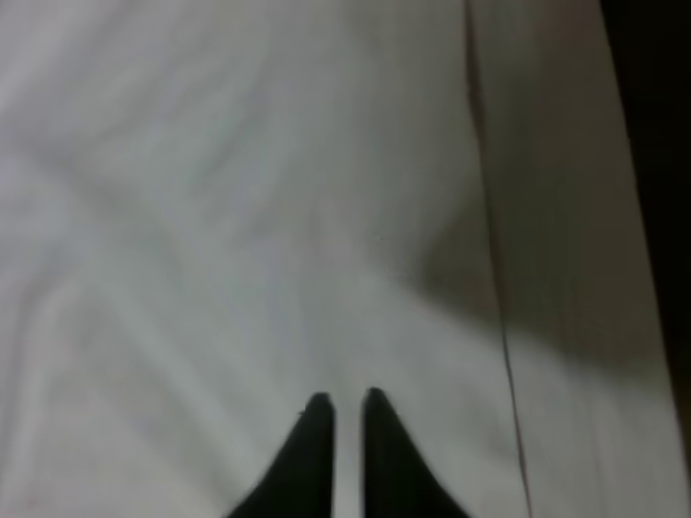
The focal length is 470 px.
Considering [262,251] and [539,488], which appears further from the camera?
[262,251]

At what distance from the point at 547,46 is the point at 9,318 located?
0.240 metres

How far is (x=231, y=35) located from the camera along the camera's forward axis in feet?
0.458

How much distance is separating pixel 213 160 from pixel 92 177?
5.9 cm

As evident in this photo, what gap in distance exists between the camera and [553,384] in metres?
0.113

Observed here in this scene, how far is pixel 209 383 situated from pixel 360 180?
90 mm

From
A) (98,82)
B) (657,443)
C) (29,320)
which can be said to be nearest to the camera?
(657,443)

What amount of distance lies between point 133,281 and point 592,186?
0.153m

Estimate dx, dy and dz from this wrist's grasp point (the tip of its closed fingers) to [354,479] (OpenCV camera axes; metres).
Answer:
(0.003, 0.033, 0.047)

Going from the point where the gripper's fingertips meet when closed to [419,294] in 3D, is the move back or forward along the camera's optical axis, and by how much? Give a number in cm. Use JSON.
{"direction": "forward", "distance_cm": 3.0}

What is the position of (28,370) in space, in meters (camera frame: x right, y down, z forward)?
(-0.145, 0.051, 0.212)

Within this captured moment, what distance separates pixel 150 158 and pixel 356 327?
93 mm

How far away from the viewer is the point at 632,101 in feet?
0.321

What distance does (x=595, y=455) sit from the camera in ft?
0.364

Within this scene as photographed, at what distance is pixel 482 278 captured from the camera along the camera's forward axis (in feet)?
0.383

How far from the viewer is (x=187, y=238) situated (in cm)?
15.8

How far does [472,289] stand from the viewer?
118mm

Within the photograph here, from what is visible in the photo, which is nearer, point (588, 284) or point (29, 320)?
point (588, 284)

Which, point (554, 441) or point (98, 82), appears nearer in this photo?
point (554, 441)

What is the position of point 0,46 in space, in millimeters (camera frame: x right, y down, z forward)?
(-141, -87, 189)

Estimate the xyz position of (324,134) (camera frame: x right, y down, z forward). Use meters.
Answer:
(-0.006, -0.035, 0.131)

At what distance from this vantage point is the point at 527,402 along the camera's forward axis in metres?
0.116

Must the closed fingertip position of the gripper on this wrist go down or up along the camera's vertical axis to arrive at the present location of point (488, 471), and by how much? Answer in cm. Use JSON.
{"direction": "down", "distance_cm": 2.2}

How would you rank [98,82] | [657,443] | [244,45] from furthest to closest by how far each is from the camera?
[98,82] → [244,45] → [657,443]

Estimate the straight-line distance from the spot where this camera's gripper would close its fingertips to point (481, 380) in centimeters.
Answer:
4.4

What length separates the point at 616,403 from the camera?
107 millimetres

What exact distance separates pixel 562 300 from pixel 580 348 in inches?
0.49
